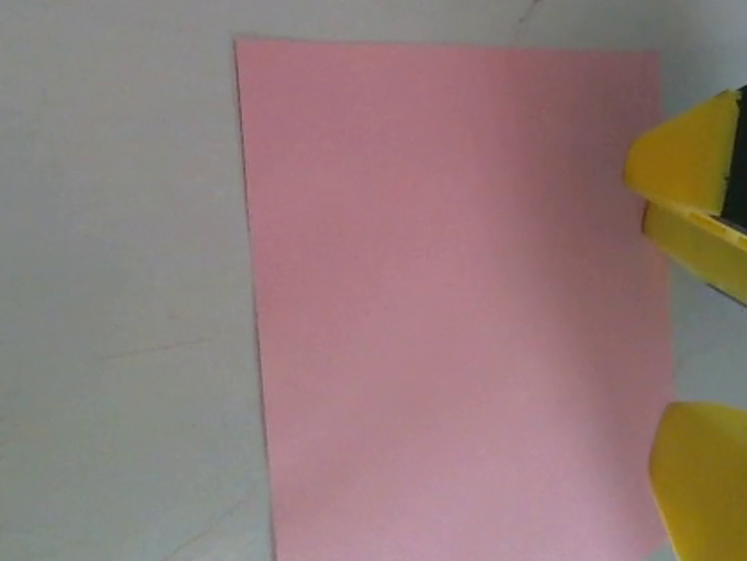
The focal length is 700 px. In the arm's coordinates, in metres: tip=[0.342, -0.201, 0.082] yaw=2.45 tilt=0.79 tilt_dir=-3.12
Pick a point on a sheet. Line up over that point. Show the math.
Sheet: at (457, 325)
Where the gripper would land: (111, 358)
Gap right in the picture ≈ 0.107 m
Gap up in the picture ≈ -0.005 m, ignoring height (the point only appears above the landing spot because of the viewpoint)
Picture right, in the arm's axes = (cos(yaw), sin(yaw)) = (cos(2.45), sin(2.45)) = (-0.770, 0.638)
Picture up, in the arm's axes = (-sin(yaw), cos(yaw)) = (-0.638, -0.770)
Move = gap right × picture right + gap up × picture up = 0.107 × (-0.770, 0.638) + (-0.005) × (-0.638, -0.770) = (-0.079, 0.072) m
Goal = tip + move = (0.342, -0.201) + (-0.079, 0.072) = (0.263, -0.129) m
Distance to move = √((-0.079)² + 0.072²) = 0.107 m
Lined up to begin with (within 0.02 m)? 0.107 ≥ 0.02, so no
